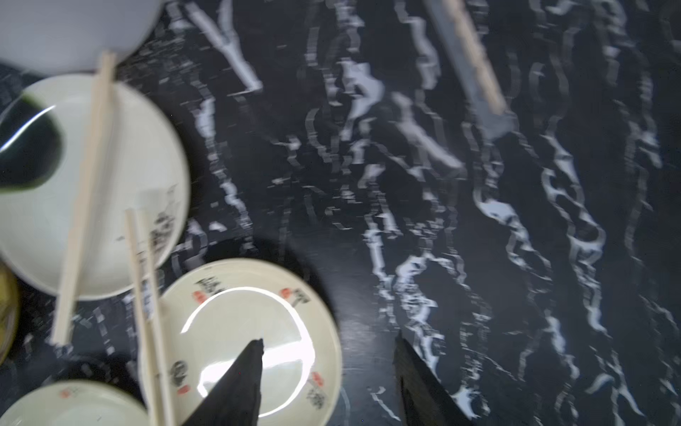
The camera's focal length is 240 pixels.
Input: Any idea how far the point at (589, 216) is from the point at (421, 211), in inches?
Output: 5.4
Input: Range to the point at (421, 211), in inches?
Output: 7.5
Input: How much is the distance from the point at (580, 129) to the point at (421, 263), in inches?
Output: 6.3
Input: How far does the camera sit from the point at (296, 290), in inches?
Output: 7.4
